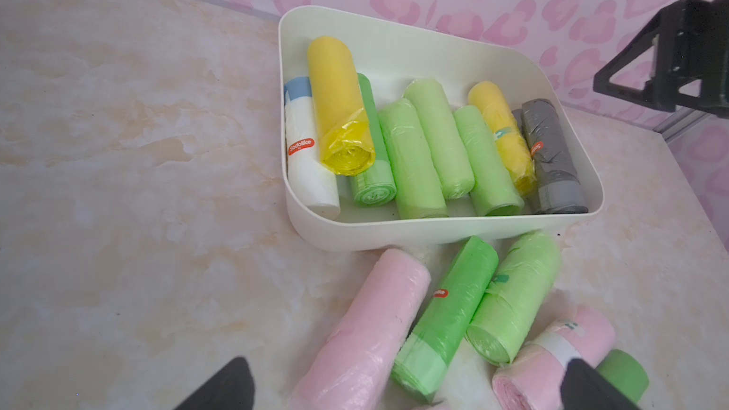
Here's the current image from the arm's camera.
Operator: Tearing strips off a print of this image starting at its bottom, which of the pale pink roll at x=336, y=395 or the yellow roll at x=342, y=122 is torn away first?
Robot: The pale pink roll
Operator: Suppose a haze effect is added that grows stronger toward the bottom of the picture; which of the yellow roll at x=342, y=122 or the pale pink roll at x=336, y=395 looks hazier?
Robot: The pale pink roll
